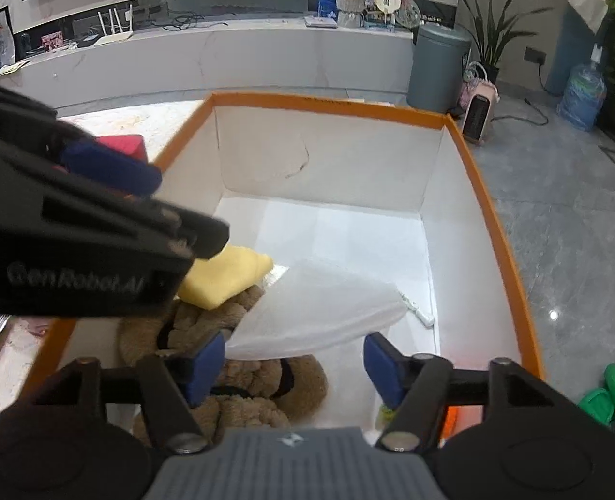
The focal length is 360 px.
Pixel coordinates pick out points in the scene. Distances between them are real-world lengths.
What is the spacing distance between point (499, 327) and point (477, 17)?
1.93m

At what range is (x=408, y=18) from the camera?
1455 mm

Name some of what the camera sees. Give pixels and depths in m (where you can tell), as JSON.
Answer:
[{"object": "tan-brown plush toy", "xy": [253, 381], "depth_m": 0.188}, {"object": "grey marbled floor", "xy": [592, 274], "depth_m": 0.853}, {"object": "yellow cloth", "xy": [224, 277], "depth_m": 0.197}, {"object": "translucent white mesh bag", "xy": [321, 313]}]

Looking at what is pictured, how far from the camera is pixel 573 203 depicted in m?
1.10

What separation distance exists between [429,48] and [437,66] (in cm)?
8.2

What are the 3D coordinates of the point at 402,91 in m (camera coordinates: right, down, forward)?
(0.461, -0.759, 1.589)

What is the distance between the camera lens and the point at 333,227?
32.8 cm

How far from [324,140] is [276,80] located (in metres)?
1.44

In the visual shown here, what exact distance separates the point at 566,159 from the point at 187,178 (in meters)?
1.73

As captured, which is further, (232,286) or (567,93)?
(567,93)

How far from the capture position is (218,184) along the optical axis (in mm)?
332

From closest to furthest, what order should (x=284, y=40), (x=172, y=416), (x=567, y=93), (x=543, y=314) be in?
1. (x=172, y=416)
2. (x=543, y=314)
3. (x=284, y=40)
4. (x=567, y=93)

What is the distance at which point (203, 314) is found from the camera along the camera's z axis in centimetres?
19.4

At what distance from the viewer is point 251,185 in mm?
340

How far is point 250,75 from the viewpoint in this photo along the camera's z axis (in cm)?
153.0

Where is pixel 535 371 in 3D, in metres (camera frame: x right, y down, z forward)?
(0.094, 0.049, 0.122)

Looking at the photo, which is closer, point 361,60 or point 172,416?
point 172,416

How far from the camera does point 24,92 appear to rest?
4.616ft
